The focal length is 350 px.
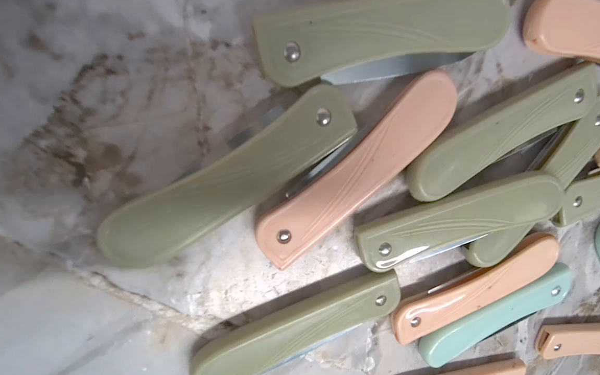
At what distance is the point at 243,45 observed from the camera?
0.436ft

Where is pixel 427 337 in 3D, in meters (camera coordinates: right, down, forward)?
(0.067, 0.074, 0.169)

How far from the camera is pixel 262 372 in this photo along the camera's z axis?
0.152m

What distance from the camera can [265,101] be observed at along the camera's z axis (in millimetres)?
138

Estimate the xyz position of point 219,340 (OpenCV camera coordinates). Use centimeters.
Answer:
(-3.3, 6.1, 14.7)

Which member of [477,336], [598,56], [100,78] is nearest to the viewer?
[100,78]

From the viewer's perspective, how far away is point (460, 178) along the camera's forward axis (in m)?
0.148

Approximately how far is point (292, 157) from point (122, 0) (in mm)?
66

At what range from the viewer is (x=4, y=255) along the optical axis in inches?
5.16

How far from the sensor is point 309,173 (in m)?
0.141

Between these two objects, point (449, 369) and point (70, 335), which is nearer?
point (70, 335)

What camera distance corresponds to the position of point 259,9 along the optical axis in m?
0.132

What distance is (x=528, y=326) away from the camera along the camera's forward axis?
0.627 ft

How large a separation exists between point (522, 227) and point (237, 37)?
0.475ft

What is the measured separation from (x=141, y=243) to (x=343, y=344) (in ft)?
0.329

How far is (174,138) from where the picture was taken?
0.441 ft

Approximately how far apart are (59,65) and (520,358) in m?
0.261

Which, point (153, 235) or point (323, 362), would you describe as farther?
point (323, 362)

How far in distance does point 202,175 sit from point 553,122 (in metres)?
0.153

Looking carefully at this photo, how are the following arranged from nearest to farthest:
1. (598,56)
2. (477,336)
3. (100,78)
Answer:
1. (100,78)
2. (598,56)
3. (477,336)

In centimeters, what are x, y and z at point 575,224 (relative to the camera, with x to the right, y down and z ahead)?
(15.8, 1.9, 18.1)

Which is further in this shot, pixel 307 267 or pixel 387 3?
pixel 307 267

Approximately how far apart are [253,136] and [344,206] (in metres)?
0.042
